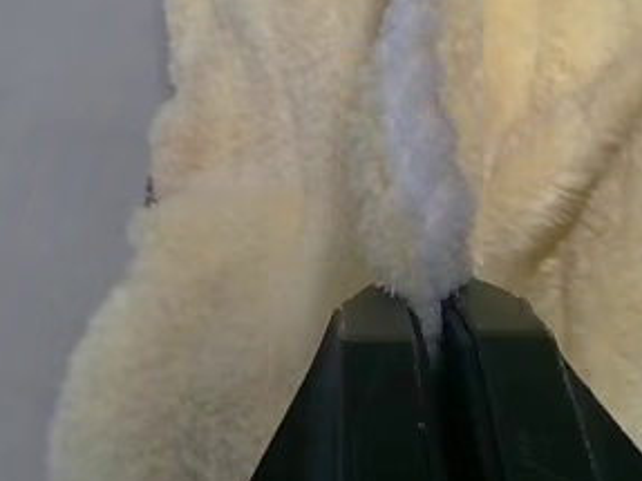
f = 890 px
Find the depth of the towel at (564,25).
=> 0.118 metres or so.
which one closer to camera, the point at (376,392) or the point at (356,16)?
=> I'd say the point at (376,392).
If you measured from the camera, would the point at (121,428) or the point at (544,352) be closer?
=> The point at (544,352), I think.
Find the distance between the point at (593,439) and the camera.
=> Its depth is about 0.068 metres.
